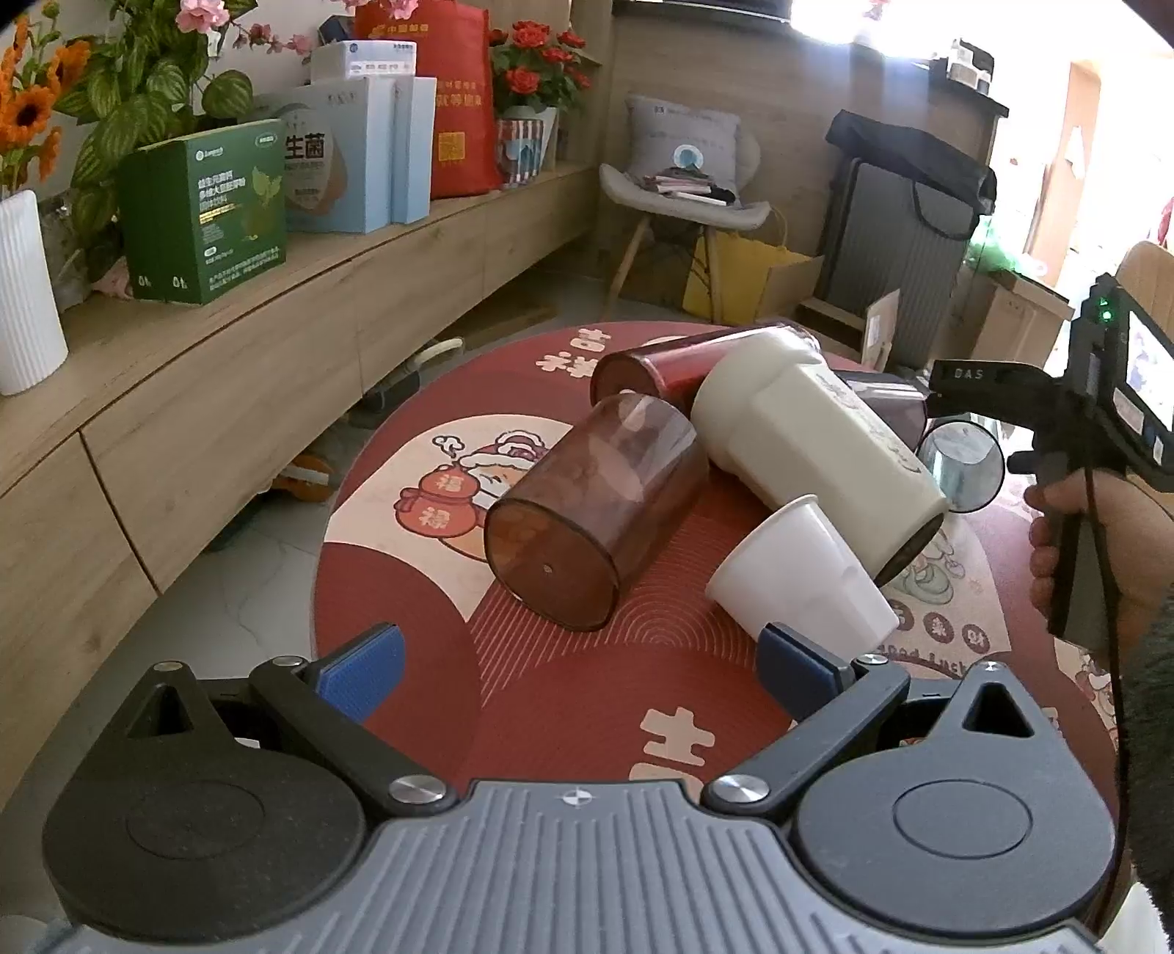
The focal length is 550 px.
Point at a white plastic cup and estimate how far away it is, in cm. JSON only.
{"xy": [797, 574], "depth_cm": 19.5}
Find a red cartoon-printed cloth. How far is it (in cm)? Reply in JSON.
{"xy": [503, 693], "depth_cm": 20.1}
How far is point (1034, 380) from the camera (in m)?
0.23
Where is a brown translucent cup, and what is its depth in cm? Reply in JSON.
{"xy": [572, 534], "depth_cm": 19.2}
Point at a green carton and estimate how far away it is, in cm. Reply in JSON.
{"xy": [202, 203], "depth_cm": 40.2}
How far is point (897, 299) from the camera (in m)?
1.33
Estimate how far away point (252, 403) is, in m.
0.55
